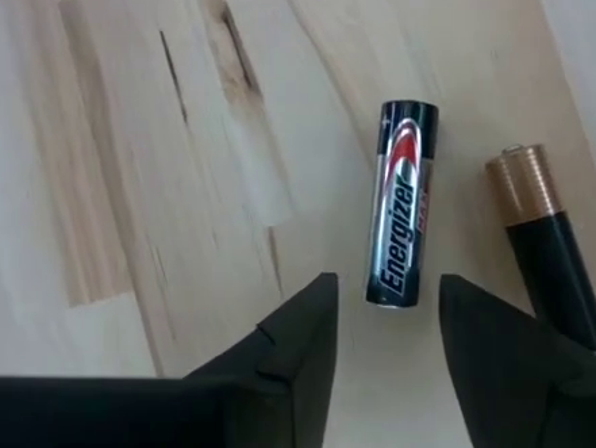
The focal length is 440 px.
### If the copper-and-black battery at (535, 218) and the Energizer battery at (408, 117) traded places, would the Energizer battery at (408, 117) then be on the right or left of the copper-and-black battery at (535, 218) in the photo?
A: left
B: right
B

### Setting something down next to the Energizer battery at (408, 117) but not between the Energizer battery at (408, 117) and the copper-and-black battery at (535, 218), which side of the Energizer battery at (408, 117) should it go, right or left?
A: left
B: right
A

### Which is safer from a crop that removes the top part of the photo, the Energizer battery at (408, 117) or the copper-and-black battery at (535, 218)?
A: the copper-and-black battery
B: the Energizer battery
A

